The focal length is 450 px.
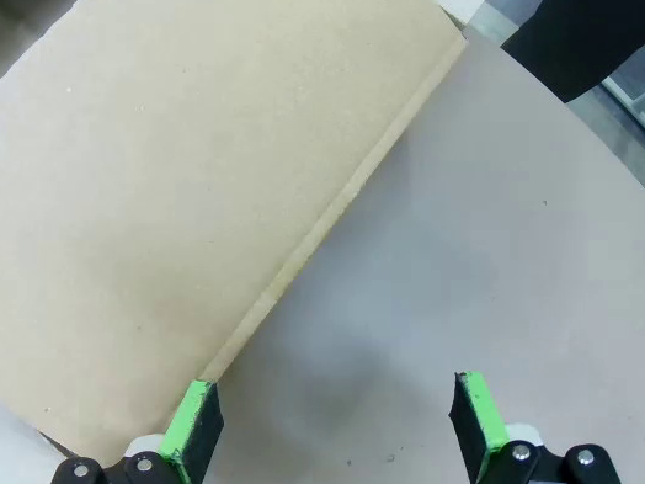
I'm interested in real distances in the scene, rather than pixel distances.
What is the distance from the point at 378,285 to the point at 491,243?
0.085 meters

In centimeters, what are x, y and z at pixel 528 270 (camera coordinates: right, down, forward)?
(14.3, 1.9, 28.5)

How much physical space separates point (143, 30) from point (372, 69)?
3.51 inches

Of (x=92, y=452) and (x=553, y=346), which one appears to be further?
(x=553, y=346)

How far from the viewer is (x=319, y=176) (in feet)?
0.527

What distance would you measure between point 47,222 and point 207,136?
58 mm

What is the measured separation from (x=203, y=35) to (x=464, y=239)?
20.9cm

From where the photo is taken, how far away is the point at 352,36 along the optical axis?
0.163 m

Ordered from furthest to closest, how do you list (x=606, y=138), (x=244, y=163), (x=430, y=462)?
(x=606, y=138) > (x=430, y=462) > (x=244, y=163)

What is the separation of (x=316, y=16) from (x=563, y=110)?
25.9cm

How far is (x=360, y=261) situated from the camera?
269 millimetres

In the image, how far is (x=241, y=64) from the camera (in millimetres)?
143

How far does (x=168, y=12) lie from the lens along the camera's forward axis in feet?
0.425

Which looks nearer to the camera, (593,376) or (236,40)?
(236,40)

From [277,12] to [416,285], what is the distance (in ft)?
0.596

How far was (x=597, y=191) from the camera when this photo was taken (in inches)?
12.17

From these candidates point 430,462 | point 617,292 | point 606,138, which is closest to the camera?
point 430,462

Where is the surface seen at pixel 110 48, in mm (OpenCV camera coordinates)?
(-68, -62, 122)

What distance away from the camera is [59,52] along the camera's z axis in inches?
4.51

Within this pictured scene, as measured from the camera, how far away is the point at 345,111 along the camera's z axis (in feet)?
0.538

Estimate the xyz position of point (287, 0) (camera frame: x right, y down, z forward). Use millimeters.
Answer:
(-13, -90, 149)

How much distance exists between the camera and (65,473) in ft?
0.263

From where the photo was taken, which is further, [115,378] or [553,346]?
[553,346]
